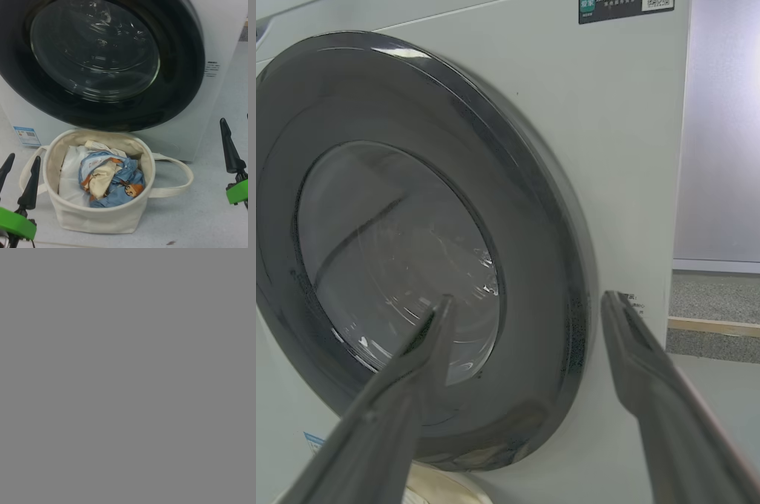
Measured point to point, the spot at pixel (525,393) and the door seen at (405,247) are 23.2 centimeters apart.
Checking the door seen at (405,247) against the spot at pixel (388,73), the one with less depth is the spot at pixel (388,73).
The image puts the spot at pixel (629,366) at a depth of 7.9 centimeters.
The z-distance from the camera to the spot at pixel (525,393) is 34.9 centimeters.
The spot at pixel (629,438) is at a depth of 36.9 centimeters.
